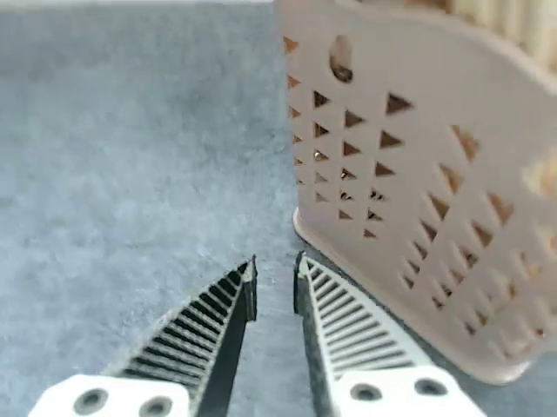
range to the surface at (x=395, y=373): 0.075 m.
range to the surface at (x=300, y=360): 0.195 m.
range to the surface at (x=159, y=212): 0.256 m.
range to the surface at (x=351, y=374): 0.076 m.
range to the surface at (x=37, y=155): 0.299 m.
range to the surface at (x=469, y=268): 0.141 m.
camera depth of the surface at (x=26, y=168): 0.292 m.
